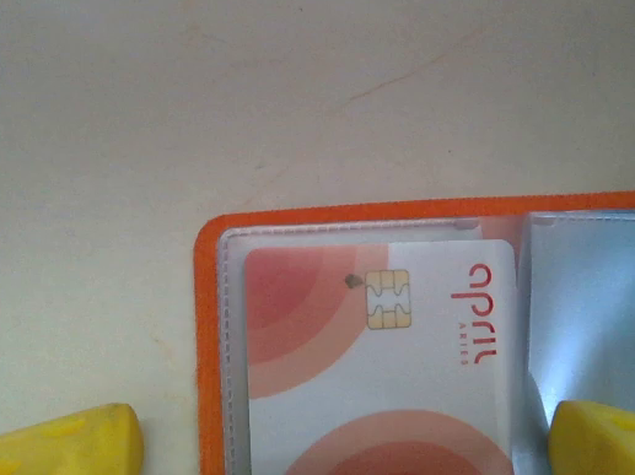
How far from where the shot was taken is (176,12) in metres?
0.11

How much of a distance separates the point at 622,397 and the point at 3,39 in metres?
0.15

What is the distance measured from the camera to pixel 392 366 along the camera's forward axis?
0.323 feet

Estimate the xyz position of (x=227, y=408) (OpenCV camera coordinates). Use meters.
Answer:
(-0.018, 0.035, 0.099)

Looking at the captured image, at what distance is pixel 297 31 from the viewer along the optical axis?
4.29 inches

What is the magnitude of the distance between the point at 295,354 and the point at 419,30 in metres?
0.08

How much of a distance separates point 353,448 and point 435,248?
0.04m

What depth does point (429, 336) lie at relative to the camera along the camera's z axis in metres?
0.10

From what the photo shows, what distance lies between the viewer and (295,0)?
0.11 meters

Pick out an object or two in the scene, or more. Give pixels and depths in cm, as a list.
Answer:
- pale credit card (385, 421): 9.7 cm

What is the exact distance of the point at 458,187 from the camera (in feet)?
0.35

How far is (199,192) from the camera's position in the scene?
0.10 m

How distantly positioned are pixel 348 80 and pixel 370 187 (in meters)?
0.03

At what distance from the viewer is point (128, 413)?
0.298 feet

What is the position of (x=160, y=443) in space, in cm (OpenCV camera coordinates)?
(-3.2, 4.2, 9.9)
